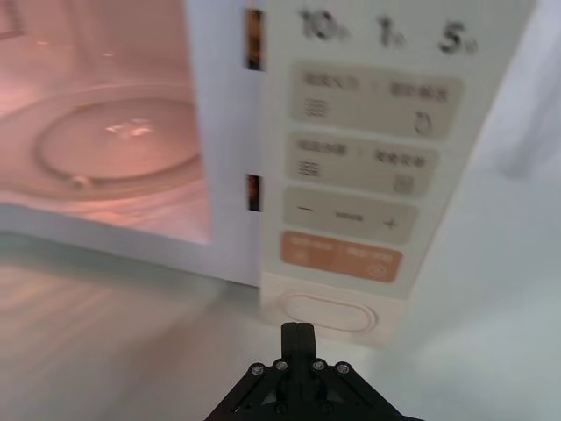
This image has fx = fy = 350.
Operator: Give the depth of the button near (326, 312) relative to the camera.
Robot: 217mm
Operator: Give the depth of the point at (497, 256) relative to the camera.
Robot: 331mm
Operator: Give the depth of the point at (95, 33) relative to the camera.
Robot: 428mm
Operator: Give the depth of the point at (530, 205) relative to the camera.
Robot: 406mm
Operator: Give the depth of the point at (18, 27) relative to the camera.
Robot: 358mm
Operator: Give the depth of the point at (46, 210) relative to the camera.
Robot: 248mm
